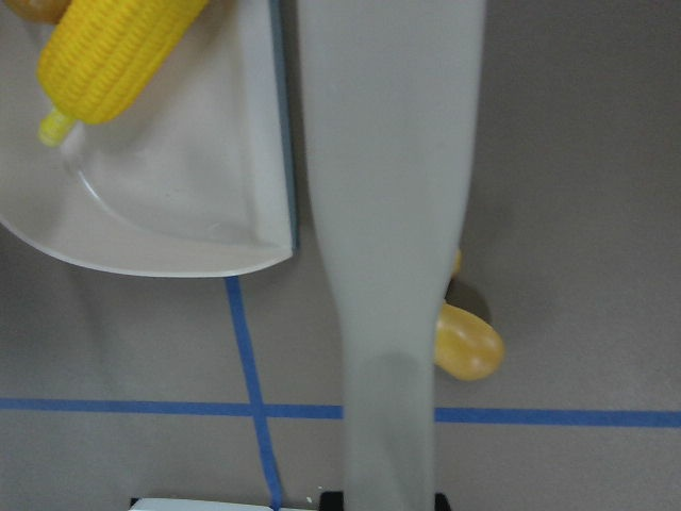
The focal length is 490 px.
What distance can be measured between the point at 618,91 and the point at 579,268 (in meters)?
0.087

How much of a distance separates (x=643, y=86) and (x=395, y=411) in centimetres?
19.6

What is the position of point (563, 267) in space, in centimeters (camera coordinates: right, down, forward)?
(11.5, 0.7, 25.4)

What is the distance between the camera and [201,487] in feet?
1.215

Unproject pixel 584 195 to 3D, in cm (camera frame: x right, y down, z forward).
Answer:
(12.0, -2.9, 24.2)

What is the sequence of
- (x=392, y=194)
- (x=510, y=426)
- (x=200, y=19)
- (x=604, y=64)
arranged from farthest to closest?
(x=510, y=426)
(x=200, y=19)
(x=604, y=64)
(x=392, y=194)

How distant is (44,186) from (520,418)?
322 mm

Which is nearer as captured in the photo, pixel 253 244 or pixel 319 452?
pixel 253 244

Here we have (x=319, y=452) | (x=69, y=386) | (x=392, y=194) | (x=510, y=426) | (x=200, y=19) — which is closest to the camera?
(x=392, y=194)

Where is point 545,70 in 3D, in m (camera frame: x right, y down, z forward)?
(0.096, -0.086, 0.232)

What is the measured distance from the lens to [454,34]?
114 mm

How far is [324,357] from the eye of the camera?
310 mm

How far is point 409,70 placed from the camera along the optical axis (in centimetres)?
11.1

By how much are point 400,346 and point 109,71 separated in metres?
0.212

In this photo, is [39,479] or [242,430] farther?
[39,479]

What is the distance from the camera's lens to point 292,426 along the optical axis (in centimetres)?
33.1

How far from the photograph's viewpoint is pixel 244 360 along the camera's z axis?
32.8 cm

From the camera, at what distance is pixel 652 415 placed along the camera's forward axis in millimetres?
263

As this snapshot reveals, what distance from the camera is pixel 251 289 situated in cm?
31.0

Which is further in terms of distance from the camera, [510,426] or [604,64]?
[510,426]

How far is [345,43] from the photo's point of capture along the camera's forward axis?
113 millimetres

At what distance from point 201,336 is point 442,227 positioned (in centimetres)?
25.1

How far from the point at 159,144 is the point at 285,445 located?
0.214m
